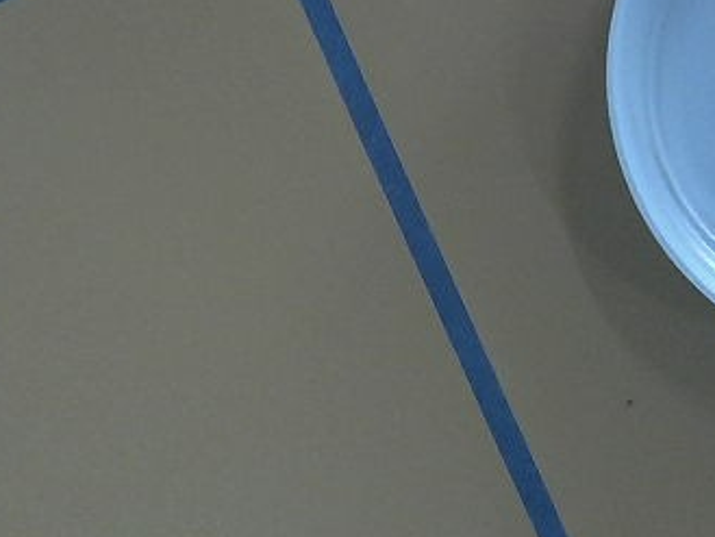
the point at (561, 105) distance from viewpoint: 36.5 centimeters
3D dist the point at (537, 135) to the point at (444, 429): 11.2 centimeters
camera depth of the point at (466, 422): 37.3 centimeters
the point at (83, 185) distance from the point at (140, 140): 2.7 centimeters
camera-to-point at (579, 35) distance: 36.2 centimeters
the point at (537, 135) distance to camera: 36.6 centimeters
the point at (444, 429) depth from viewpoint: 37.3 centimeters
